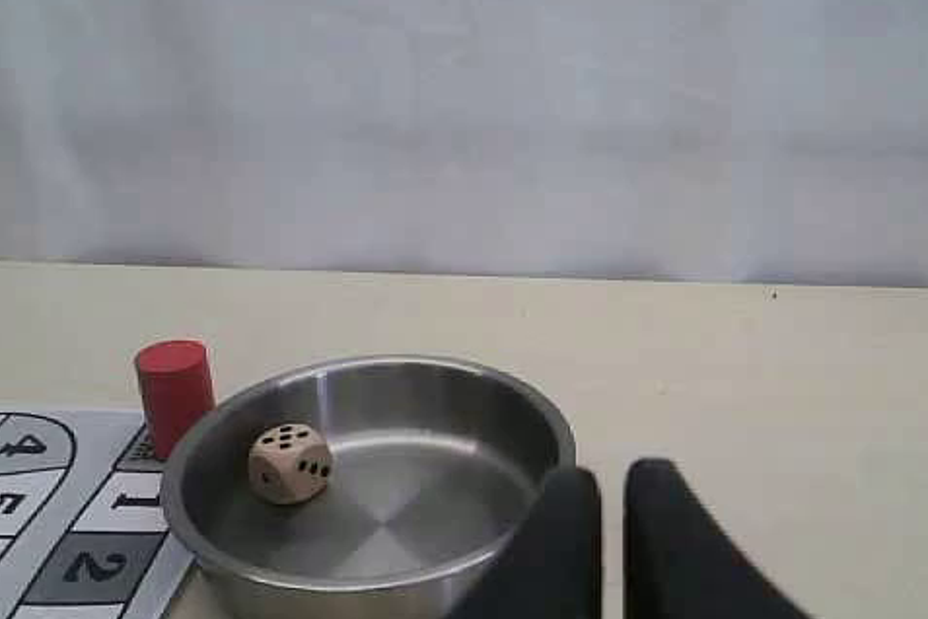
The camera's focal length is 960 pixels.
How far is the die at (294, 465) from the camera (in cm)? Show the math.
Actual size ≈ 3.9 cm
Edge pixels: (248, 465), (331, 465)
Size in the image = 331 − 248 = 83 px
Depth = focal length × actual size ÷ size in the image = 960 × 3.9 ÷ 83 = 45.1 cm
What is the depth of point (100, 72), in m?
0.65
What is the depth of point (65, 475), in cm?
48.6
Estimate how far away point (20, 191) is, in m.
0.69
